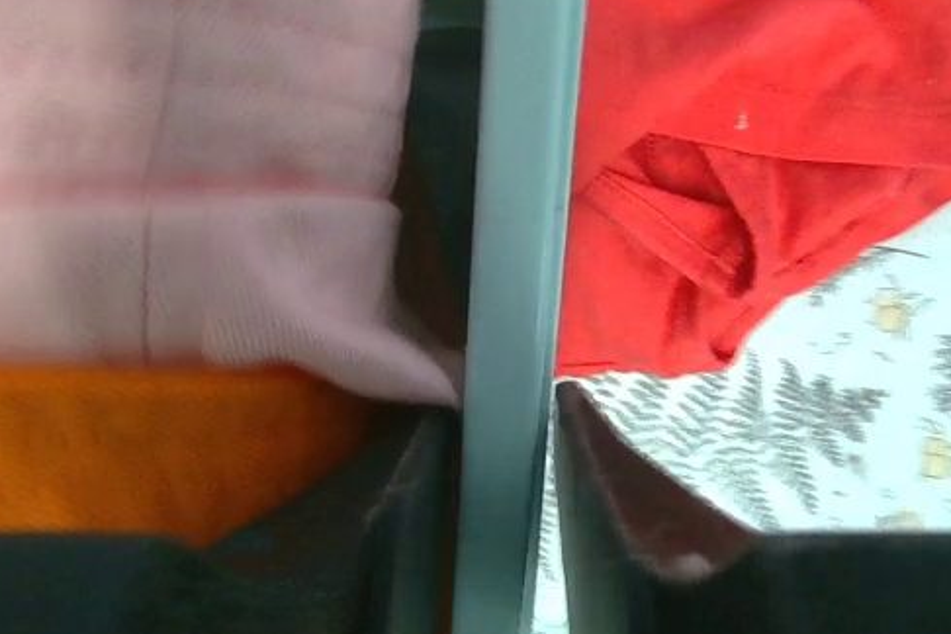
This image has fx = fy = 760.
Operator: If this photo were flipped horizontally, would the pink hat at [163, 53] appear on the right or left side of the gripper?
Robot: right
Operator: Once the picture is rotated 180 degrees, which would have the smaller top-origin y pixel value, the pink hat at [163, 53] or the orange hat at [104, 445]?
Robot: the orange hat
Operator: If you slide a card upward over the picture from the bottom, which of the orange hat at [104, 445] or the pink hat at [163, 53] disappears later?
Robot: the pink hat
